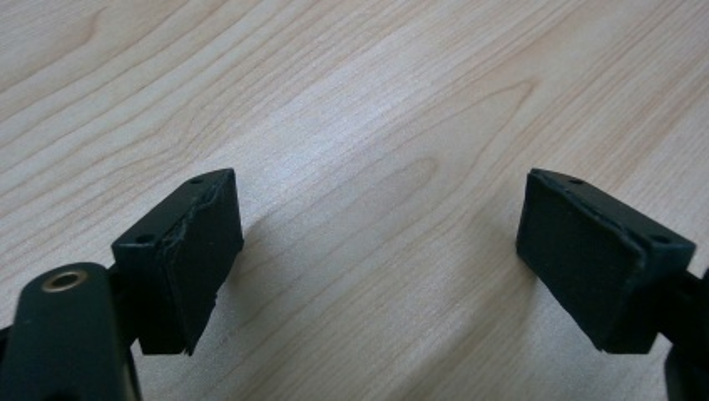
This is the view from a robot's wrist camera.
I need to know: is point <336, 279> over 9 in from the camera? no
Which of point <607, 335> and point <67, 233> is the camera farther from? point <67, 233>
Of point <146, 109> and point <445, 340>, which has the smaller depth? point <445, 340>
